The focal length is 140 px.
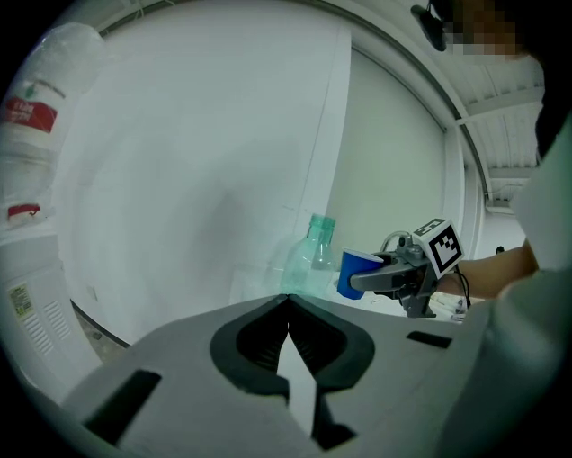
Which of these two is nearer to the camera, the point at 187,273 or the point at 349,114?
the point at 187,273

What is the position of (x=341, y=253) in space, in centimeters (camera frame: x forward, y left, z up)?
(64.6, -27.7, -12.2)

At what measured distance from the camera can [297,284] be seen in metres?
0.31

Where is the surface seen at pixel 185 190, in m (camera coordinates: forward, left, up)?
(0.358, 0.311, 0.120)

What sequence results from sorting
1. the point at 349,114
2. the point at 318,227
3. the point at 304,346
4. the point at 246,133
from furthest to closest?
the point at 349,114 → the point at 246,133 → the point at 318,227 → the point at 304,346

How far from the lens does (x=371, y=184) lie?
0.64m

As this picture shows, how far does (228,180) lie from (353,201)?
56.3 cm

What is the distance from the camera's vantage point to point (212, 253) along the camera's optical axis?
40.0 centimetres

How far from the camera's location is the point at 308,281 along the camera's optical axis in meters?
0.31

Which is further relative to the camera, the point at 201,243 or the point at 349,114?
the point at 349,114

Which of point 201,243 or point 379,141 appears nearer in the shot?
point 201,243

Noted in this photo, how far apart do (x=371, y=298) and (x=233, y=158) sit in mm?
672

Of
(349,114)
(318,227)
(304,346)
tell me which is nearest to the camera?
(304,346)

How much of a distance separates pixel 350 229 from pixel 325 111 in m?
0.54

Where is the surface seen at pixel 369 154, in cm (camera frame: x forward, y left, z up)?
(61.8, -45.3, 40.8)

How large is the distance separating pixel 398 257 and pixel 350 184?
20.30 inches

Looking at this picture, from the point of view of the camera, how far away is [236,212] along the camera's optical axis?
398 millimetres

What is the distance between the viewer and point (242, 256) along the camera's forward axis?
421mm

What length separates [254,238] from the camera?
42.1 cm

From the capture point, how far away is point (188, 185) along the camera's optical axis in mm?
358

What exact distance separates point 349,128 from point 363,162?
199 mm

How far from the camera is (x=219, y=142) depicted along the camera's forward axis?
357mm

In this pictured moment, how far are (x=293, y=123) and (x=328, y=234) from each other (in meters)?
0.38
